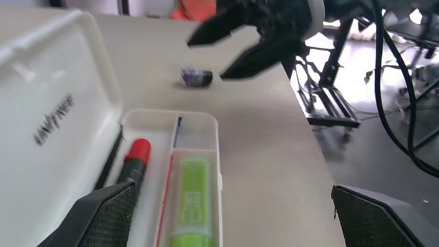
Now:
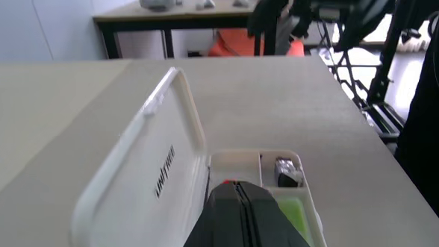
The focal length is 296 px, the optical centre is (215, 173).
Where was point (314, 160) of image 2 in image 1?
[236, 127]
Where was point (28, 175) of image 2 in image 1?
out of view
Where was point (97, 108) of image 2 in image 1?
hidden
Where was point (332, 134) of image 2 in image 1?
[260, 104]
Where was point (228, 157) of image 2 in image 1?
[147, 117]
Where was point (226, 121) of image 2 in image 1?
[156, 82]
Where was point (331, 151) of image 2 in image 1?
[255, 120]
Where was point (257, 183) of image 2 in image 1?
[172, 144]
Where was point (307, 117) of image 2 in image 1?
[239, 86]
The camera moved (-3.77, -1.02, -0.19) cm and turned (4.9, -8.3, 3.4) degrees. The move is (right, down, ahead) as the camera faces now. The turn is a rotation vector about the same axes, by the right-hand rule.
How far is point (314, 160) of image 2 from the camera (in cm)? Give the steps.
Same point in image 1: (236, 127)
Lens distortion: small
Without the rotation = (236, 127) rotated by (-4.9, 8.3, -3.4) degrees = (277, 150)
Shift in x = 277 - 314 = -37 px
Pixels from centre = 277 - 215 = 62 px
Depth = (focal length × move right - pixels from centre × move ahead) / shift = (296 × (-3.77) - 62 × (-0.19)) / (-37) = (-1115.92 - (-11.78)) / (-37) = -1104.14 / (-37) = 29.8 cm
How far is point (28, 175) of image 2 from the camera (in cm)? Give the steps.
Same point in image 1: out of view, so can't triangulate
Depth by eye ≈ 30.0 cm
